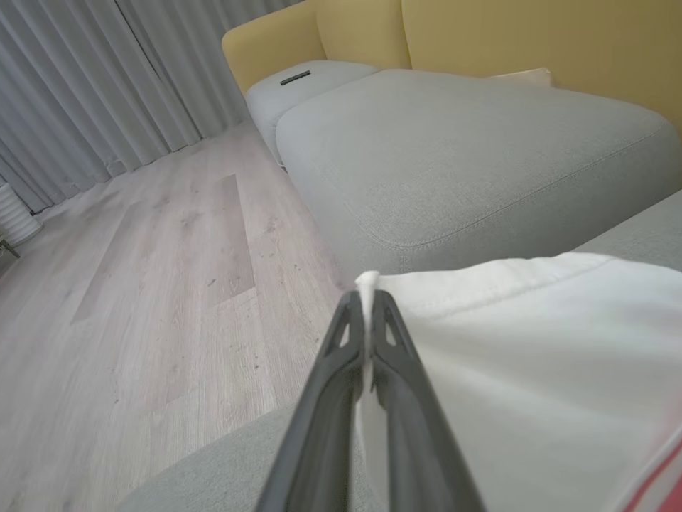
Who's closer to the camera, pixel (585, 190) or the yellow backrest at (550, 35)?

pixel (585, 190)

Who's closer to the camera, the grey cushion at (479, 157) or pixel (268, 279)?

grey cushion at (479, 157)

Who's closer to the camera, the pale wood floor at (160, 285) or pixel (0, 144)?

pale wood floor at (160, 285)

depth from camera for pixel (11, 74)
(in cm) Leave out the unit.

269.9

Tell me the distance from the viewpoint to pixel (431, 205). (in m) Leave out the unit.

0.502

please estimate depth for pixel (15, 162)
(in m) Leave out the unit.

2.963

